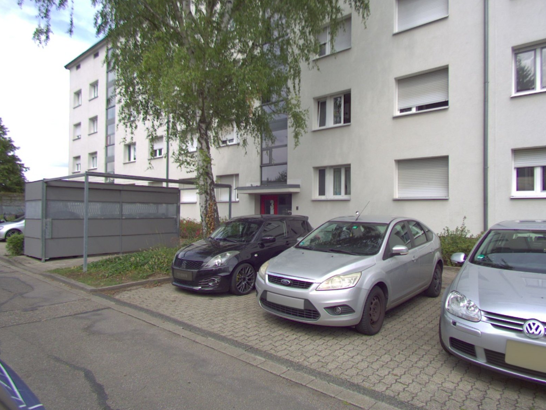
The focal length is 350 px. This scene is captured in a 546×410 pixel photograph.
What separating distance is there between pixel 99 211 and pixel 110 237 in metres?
0.91

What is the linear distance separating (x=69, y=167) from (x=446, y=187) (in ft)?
103

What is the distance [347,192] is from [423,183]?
9.68 ft

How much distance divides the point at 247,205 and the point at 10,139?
2351 centimetres

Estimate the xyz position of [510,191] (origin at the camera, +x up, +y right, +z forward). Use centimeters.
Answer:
(35, 661, 947)

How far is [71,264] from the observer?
9.69m

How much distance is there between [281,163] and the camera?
17602 millimetres

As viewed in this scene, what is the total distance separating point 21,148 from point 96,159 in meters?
5.52

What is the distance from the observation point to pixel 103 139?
87.9ft

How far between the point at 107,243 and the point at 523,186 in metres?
12.7

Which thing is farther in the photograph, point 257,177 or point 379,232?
point 257,177

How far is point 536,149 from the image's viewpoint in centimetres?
927

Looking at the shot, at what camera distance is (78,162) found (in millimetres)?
30820

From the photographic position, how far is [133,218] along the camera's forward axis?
39.4 ft

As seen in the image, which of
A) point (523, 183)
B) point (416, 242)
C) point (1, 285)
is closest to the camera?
point (416, 242)

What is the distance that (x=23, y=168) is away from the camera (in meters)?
26.2

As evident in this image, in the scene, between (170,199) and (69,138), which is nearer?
(170,199)

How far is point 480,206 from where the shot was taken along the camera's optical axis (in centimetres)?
993

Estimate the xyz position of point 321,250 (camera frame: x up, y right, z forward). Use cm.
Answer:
(-67, 75, 527)

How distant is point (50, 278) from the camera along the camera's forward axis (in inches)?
308

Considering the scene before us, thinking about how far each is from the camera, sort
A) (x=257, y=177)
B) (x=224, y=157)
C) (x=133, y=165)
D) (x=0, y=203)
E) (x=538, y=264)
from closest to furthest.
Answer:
1. (x=538, y=264)
2. (x=257, y=177)
3. (x=224, y=157)
4. (x=0, y=203)
5. (x=133, y=165)

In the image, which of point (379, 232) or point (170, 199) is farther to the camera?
point (170, 199)

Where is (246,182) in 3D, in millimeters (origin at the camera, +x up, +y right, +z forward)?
(1034, -1216, 16340)
